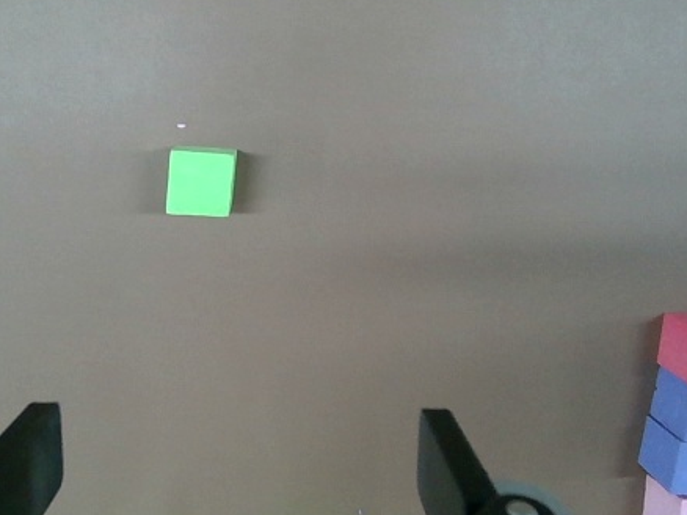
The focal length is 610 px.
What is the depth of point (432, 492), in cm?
14.3
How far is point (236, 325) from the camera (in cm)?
65.5
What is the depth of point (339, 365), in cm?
66.5
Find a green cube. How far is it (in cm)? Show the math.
Location: (203, 171)
Edges: (199, 216), (203, 148)
Size in the image = √((203 − 199)² + (216 − 148)²) = 68 px
Actual size ≈ 6.4 cm
Distance from the camera = focal length × actual size / size in the image = 610 × 6.4 / 68 = 57.4 cm
